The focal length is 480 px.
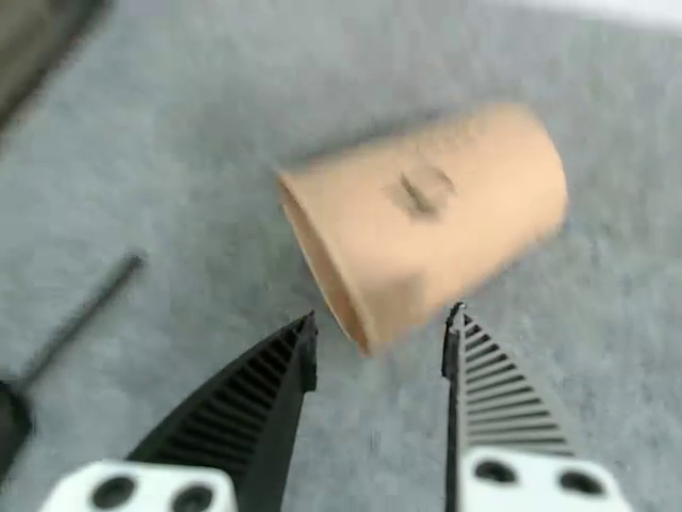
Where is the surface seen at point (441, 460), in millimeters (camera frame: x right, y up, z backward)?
(37, -74, -175)

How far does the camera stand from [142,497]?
0.232 feet

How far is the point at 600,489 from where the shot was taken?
0.071m

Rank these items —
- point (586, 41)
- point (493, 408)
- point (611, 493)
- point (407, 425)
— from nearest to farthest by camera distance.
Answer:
point (611, 493) → point (493, 408) → point (407, 425) → point (586, 41)

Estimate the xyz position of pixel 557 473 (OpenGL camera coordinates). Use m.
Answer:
(0.033, -0.033, -0.074)

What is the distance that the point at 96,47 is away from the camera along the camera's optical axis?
0.997ft

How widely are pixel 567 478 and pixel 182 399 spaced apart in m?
0.166

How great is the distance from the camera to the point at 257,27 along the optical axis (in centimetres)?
28.2

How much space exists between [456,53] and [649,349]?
164 mm

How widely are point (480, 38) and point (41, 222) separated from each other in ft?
0.817

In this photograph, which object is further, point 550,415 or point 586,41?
point 586,41

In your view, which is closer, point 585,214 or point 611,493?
point 611,493

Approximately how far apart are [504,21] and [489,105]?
54 millimetres

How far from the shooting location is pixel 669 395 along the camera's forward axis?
0.170 meters

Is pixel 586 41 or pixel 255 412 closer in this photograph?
pixel 255 412

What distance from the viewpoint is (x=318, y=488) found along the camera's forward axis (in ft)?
0.587

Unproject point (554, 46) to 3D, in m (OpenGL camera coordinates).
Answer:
(0.106, 0.103, -0.238)

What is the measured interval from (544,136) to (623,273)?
0.234 ft

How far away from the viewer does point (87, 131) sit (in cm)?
27.6

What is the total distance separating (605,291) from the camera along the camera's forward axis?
7.40 inches

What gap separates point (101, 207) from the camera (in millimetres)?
252

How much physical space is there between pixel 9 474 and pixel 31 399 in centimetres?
3.1

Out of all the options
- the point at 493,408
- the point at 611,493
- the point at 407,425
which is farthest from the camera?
the point at 407,425
